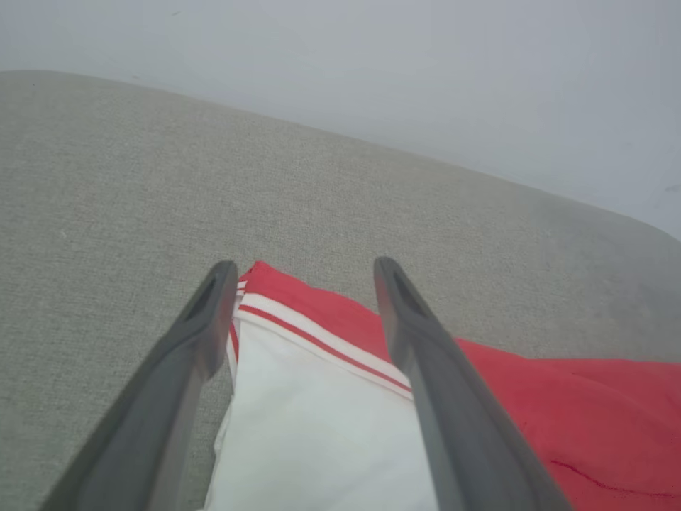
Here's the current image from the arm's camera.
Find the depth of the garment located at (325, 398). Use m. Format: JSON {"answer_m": 0.203}
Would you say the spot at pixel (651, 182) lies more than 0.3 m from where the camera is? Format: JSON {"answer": true}
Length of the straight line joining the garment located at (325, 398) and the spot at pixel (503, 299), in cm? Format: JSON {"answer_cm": 19.9}
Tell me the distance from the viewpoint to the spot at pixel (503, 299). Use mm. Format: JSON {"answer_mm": 321}
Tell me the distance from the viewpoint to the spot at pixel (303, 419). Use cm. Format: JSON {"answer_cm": 19.5}
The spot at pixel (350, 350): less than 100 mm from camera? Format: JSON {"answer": false}
